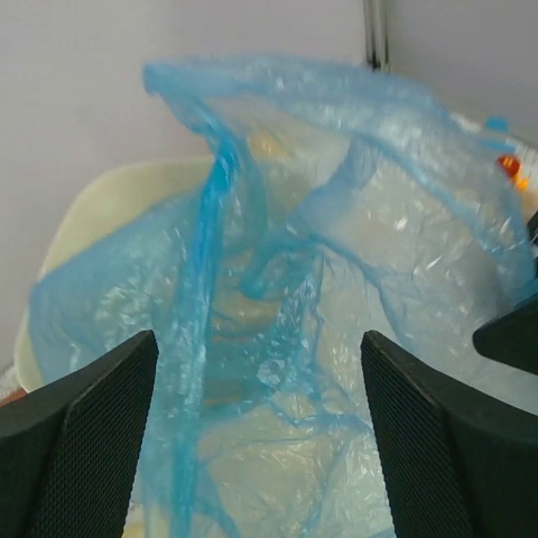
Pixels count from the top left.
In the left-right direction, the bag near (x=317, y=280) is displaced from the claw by 1.2 inches to the right.
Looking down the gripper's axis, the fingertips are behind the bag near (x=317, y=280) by 3.8 inches.
